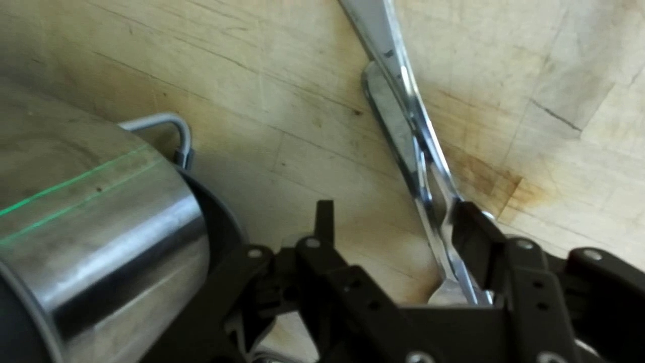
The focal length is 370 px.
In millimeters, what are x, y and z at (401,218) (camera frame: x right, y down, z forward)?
(38, 18, 183)

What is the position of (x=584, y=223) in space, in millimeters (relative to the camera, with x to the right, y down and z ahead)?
(112, 18, 160)

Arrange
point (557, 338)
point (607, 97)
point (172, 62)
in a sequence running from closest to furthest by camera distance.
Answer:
1. point (557, 338)
2. point (607, 97)
3. point (172, 62)

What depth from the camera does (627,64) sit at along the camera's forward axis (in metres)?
0.137

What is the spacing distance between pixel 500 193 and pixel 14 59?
276mm

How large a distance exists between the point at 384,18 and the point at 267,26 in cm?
5.3

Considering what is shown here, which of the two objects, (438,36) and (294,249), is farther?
(438,36)

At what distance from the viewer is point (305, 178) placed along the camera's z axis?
190 mm

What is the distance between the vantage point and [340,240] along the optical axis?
197 millimetres

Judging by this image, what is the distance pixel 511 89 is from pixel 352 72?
2.60 inches

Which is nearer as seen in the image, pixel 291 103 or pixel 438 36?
pixel 438 36

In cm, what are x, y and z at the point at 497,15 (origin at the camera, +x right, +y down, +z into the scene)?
(6.7, -6.5, 14.3)

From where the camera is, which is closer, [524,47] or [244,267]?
[244,267]

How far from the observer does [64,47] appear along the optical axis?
0.204 meters

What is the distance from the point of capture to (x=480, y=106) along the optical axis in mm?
156

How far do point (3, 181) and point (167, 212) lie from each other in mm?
45

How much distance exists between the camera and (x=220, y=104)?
0.189 m

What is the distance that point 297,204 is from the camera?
19.7 cm

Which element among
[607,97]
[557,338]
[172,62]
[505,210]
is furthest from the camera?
[172,62]

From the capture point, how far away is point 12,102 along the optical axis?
13.0 cm

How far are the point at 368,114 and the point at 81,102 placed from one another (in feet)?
0.548

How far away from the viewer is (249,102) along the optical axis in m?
0.184

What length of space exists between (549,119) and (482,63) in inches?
1.40
